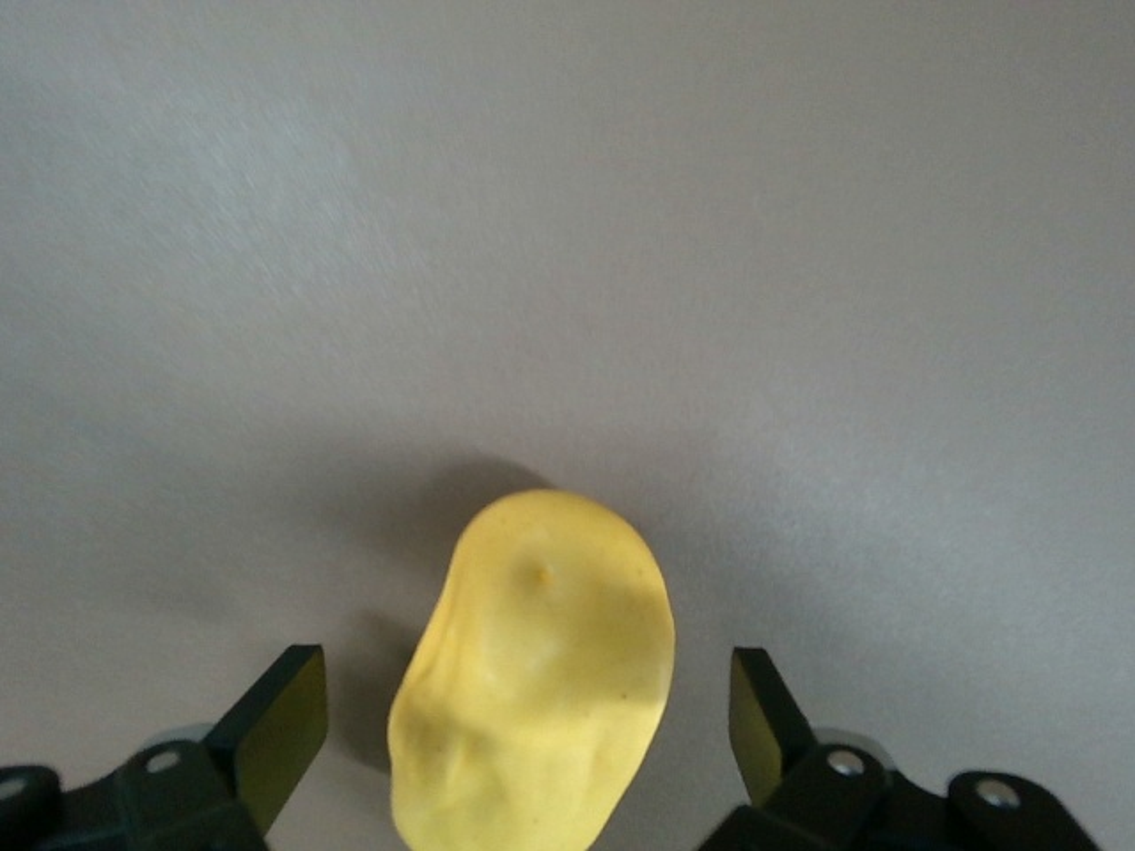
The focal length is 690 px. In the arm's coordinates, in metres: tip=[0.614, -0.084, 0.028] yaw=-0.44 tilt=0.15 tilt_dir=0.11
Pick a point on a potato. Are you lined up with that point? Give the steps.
Potato: pixel (532, 685)
Spot straight below the gripper: (529, 692)
Error right in the picture ≈ 0.000 m
Error up in the picture ≈ 0.010 m
Picture right, in the arm's axes = (cos(yaw), sin(yaw)) = (cos(-0.44), sin(-0.44)) = (0.905, -0.426)
Picture up, in the arm's axes = (-sin(yaw), cos(yaw)) = (0.426, 0.905)
Move = error right × picture right + error up × picture up = 0.000 × (0.905, -0.426) + 0.010 × (0.426, 0.905) = (0.004, 0.009) m
New position = tip + move = (0.614, -0.084) + (0.004, 0.009) = (0.618, -0.075) m
Length of the move = √(0.004² + 0.009²) = 0.010 m
Lined up (within 0.02 m)? 0.010 < 0.02, so yes
